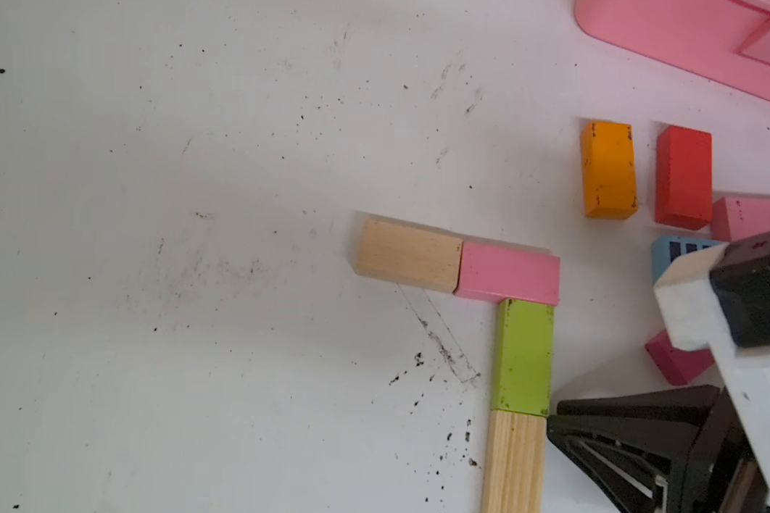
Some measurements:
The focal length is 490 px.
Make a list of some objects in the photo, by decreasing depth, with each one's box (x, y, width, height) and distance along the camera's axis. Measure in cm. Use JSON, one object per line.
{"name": "orange wooden block", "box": [581, 122, 57, 98], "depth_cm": 30.7}
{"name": "red wooden block", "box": [655, 125, 58, 105], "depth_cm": 30.5}
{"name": "blue wooden block", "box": [651, 235, 72, 48], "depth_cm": 29.7}
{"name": "pink wooden block", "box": [455, 241, 105, 64], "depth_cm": 28.1}
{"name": "natural wood block", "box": [355, 217, 108, 76], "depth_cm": 28.0}
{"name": "green wooden block", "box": [493, 299, 62, 118], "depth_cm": 27.0}

